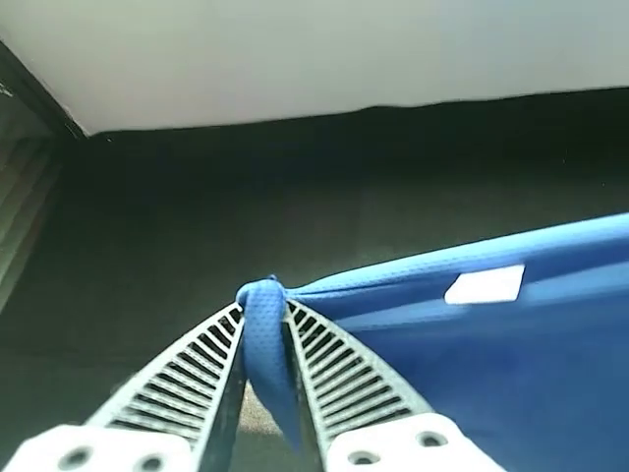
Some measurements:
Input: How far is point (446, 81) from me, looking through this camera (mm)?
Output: Approx. 455 mm
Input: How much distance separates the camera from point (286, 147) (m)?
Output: Approx. 0.500 m
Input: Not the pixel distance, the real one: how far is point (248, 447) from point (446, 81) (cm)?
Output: Approx. 38.6 cm
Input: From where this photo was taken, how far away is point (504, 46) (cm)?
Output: Approx. 41.3 cm
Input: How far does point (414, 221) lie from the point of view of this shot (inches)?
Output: Approx. 16.0 in
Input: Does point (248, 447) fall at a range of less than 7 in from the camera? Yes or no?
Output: No
